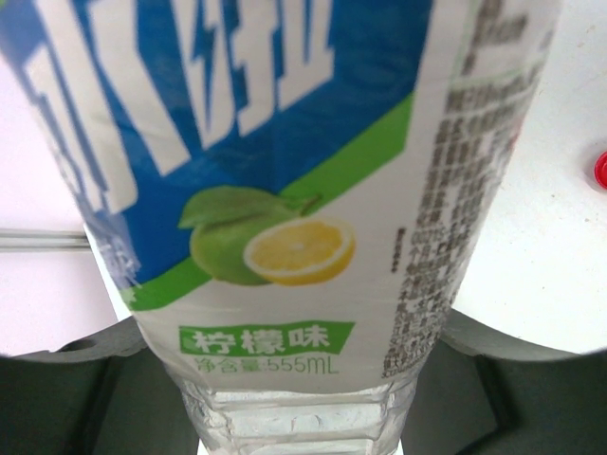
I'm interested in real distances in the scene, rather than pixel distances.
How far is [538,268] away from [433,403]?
0.252 m

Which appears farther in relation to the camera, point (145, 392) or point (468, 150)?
point (145, 392)

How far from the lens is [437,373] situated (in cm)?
8.2

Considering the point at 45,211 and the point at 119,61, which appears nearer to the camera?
the point at 119,61

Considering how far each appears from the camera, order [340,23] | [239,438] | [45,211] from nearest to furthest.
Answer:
[340,23] < [239,438] < [45,211]

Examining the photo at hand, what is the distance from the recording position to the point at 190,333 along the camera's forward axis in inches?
2.70

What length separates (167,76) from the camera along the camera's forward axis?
0.044 m

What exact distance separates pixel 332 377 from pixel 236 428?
30mm

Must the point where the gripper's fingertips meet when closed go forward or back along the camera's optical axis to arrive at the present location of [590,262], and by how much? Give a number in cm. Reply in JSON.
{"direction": "forward", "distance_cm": 11.8}

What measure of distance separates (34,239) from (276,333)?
82.1cm

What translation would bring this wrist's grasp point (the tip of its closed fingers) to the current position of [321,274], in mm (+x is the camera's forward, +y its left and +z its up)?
(-91, -4, 11)

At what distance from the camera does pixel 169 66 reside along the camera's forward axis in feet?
0.144

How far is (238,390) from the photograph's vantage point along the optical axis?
0.256 ft

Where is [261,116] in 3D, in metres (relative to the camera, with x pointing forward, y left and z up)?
(0.047, 0.006, 0.015)

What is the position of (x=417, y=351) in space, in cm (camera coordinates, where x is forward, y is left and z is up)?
(7.7, -2.3, -2.5)

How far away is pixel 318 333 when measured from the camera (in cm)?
6.6

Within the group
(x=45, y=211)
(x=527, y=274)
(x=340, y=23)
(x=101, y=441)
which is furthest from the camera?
(x=45, y=211)

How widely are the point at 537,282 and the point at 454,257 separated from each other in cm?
27.4

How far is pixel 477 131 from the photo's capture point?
1.95 inches

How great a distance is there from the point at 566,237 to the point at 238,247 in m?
0.301

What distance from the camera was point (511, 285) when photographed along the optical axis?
11.68 inches

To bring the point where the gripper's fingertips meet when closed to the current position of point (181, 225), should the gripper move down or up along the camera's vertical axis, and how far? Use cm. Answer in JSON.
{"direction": "up", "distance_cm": 1.8}

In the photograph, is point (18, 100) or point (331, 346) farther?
point (18, 100)

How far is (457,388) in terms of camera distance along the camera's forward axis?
0.232ft

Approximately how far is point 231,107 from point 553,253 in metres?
0.308

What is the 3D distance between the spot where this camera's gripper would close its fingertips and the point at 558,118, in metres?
0.258

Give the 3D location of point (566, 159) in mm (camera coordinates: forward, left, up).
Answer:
(278, -197, 54)
